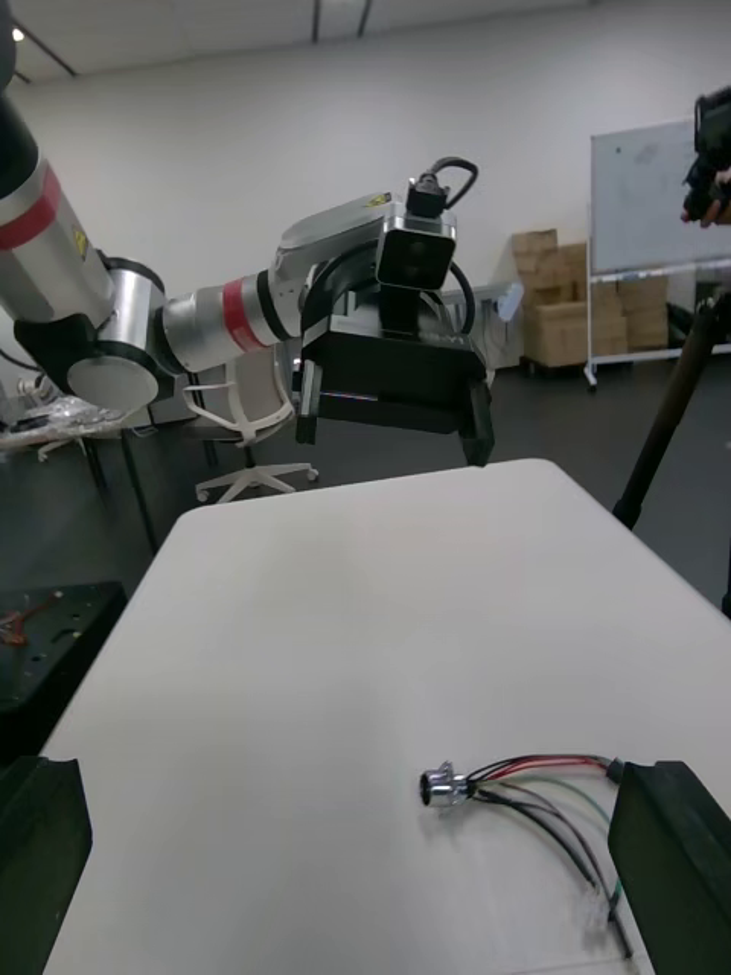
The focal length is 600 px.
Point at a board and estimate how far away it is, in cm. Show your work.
Pixel: (638, 191)
Edge pixels: (647, 129), (663, 266)
Size in the image = sqrt((663 - 647)^2 + (266 - 129)^2) = 138 px
Real size: about 94.3 cm
Distance from the camera = focal length * real size / size in the image = 600 * 94.3 / 138 = 410.0 cm
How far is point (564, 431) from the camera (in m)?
3.786
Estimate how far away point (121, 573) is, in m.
2.762
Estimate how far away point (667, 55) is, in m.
4.789
